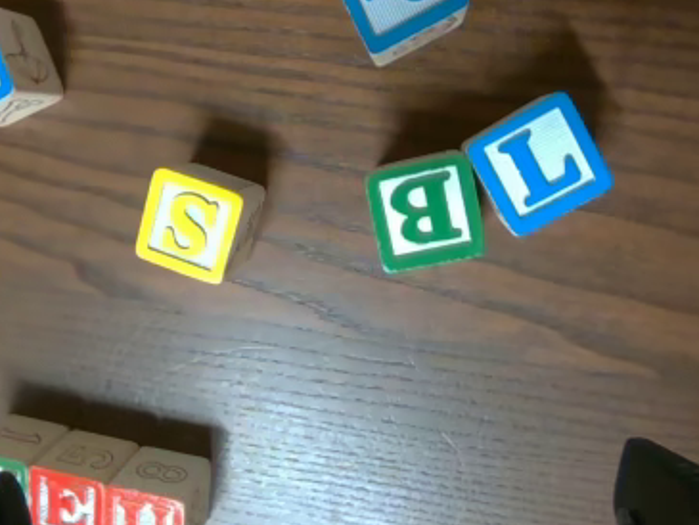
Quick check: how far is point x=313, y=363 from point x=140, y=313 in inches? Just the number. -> 2.7
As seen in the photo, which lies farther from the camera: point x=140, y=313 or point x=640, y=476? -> point x=140, y=313
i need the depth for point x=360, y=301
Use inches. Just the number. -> 8.6
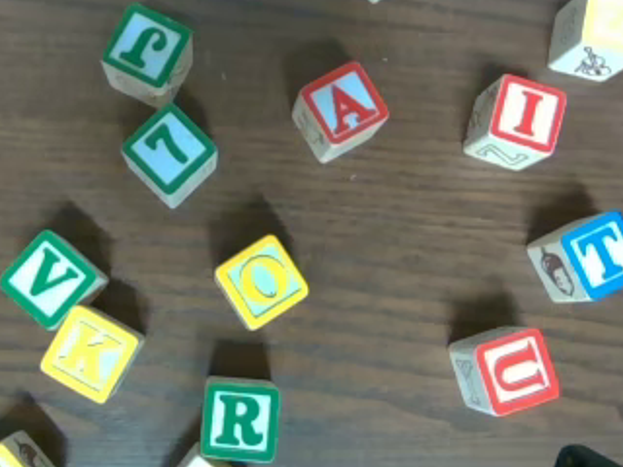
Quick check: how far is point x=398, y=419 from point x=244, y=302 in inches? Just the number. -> 3.7
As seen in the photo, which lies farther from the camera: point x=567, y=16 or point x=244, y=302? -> point x=567, y=16
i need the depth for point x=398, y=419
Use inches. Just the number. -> 11.4
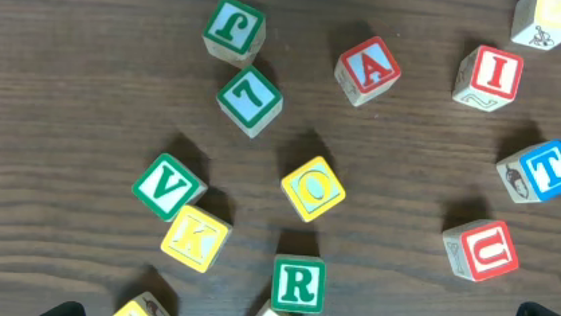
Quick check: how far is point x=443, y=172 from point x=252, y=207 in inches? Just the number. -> 5.1
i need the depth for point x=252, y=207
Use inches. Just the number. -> 11.3
